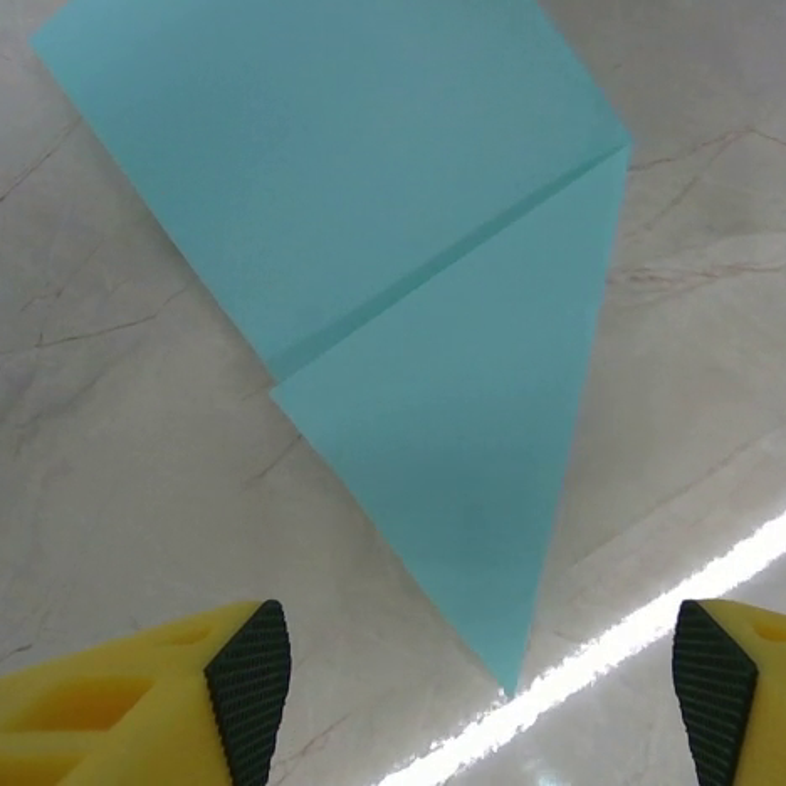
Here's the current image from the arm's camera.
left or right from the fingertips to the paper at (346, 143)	left
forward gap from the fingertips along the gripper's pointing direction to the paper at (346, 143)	0.113 m
